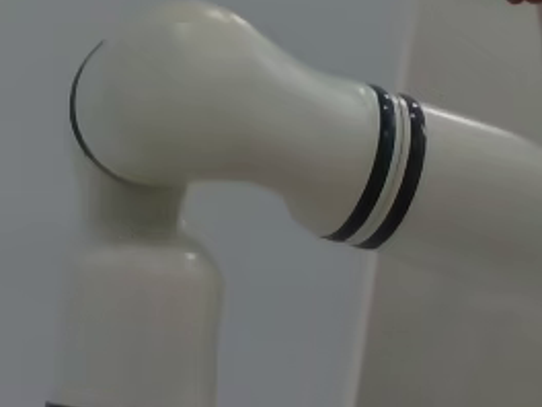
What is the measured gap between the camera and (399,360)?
1.914 m

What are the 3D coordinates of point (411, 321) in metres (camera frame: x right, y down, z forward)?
(0.205, 0.174, 1.923)

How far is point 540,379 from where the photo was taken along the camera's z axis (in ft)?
6.257

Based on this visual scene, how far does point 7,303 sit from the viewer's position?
0.906 meters

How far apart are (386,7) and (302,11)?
58mm

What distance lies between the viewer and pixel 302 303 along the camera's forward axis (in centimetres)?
88.7

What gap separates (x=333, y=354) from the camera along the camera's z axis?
885mm

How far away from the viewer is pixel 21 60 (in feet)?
2.999

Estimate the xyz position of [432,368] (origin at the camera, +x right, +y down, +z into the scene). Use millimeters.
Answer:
(231, 239, 1897)

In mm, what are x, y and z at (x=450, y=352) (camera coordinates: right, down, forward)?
(259, 217, 1915)

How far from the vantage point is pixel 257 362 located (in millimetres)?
889

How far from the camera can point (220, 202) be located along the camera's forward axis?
893 mm

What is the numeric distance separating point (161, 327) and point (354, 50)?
0.384 meters

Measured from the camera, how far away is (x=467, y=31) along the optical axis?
1.860 m
